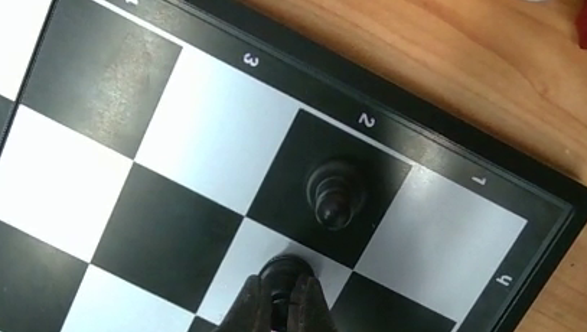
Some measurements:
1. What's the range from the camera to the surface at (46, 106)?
6.2 in.
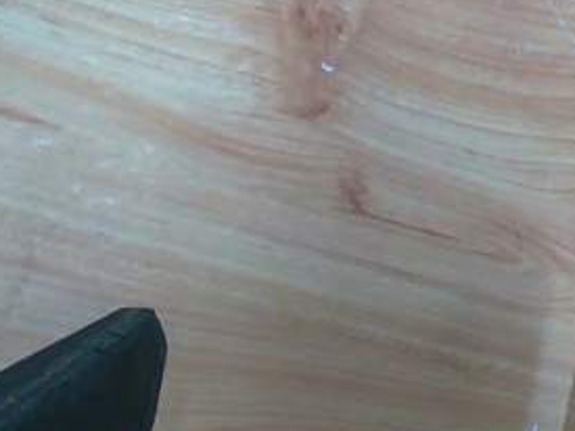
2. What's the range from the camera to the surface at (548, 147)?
7.4 in.
